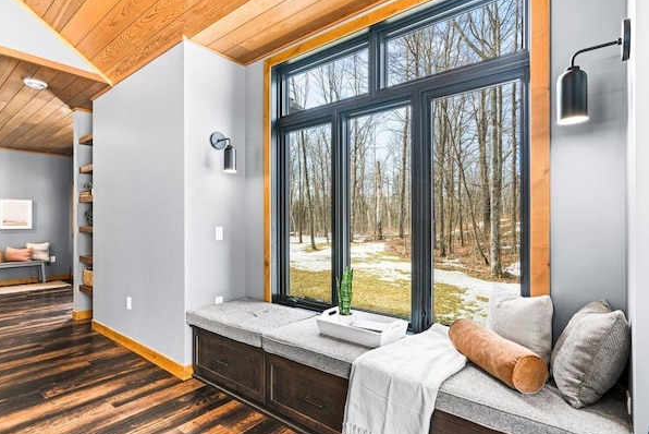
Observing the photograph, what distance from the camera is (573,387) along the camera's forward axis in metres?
1.41

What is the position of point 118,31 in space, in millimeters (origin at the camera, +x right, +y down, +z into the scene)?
(-1642, -1477, 3039)

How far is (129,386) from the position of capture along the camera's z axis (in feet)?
8.87

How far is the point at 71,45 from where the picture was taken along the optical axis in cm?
341

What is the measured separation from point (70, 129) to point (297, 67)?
14.4ft

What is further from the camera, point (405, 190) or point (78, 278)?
point (78, 278)

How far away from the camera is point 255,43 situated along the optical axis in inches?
117

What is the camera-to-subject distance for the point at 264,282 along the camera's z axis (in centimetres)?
316

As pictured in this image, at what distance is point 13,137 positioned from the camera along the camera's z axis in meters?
6.18

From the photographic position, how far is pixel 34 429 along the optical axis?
2.16 meters

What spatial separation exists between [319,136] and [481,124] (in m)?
1.23

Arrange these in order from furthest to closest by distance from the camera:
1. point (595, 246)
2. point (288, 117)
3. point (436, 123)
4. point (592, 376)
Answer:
point (288, 117) > point (436, 123) > point (595, 246) > point (592, 376)

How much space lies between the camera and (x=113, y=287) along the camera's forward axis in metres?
3.78

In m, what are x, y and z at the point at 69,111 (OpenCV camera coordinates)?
(-3.19, -1.31, 4.76)

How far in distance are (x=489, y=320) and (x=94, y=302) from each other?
4049mm

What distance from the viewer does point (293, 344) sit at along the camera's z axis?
2133mm

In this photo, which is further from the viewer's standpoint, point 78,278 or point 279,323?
point 78,278

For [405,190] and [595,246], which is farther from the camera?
[405,190]

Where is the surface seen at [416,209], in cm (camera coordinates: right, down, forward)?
(58, -4, 238)

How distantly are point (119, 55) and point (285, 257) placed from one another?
230 cm

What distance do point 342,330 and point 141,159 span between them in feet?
8.03

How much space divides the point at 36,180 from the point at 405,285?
25.7ft

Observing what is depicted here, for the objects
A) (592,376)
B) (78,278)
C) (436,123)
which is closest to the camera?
(592,376)
